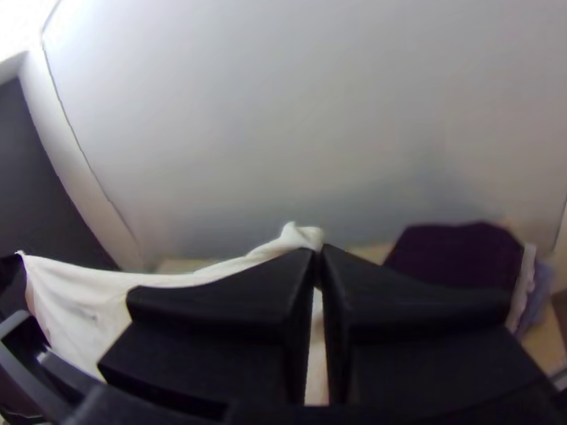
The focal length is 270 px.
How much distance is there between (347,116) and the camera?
61.0 cm

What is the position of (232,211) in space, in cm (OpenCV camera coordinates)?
(-17.6, -0.2, 92.7)

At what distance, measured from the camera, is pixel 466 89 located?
0.47 meters

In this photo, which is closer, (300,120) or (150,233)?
(300,120)

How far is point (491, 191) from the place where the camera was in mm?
603

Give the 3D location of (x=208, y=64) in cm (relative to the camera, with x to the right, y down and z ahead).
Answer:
(-21.3, -38.2, 62.4)

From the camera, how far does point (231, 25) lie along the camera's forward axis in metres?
0.54

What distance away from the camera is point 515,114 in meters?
0.45

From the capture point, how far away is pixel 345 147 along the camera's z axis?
66.4 cm

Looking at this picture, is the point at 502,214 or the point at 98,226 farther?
the point at 98,226

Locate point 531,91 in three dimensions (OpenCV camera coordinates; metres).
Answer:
(0.600, -0.280, 0.397)

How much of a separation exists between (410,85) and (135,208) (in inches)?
47.10

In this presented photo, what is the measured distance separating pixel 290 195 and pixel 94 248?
5.277 ft

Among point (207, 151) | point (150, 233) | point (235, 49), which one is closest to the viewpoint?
point (235, 49)

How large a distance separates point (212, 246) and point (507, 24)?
1.23 m

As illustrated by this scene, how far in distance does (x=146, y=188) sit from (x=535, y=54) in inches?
53.68

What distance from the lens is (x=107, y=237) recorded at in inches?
58.28

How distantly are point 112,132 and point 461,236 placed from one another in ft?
3.88

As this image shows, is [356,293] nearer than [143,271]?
Yes

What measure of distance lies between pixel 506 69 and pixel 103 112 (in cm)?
132.3

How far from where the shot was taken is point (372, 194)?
0.73m

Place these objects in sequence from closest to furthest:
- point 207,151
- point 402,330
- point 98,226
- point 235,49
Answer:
point 402,330
point 235,49
point 207,151
point 98,226

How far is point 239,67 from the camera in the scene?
1.988 feet
